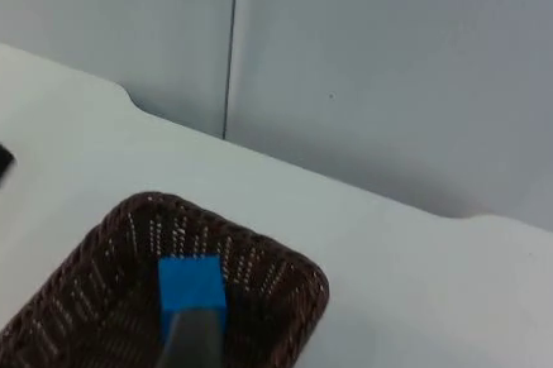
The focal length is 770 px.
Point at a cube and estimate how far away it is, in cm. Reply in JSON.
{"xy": [191, 282], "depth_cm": 60.5}
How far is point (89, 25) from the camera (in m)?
0.855
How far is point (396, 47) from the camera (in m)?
0.680
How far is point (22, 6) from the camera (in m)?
0.889
